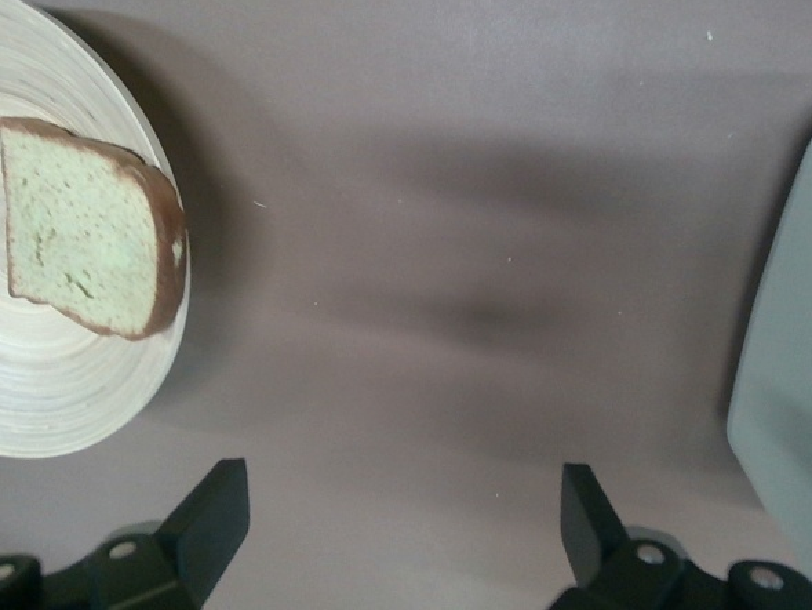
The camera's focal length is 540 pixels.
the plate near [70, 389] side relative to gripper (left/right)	left
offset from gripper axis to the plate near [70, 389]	left: 0.274 meters, then down: 0.052 meters
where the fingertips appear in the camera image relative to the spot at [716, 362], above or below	below
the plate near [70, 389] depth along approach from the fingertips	0.240 meters
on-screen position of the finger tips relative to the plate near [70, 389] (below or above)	below
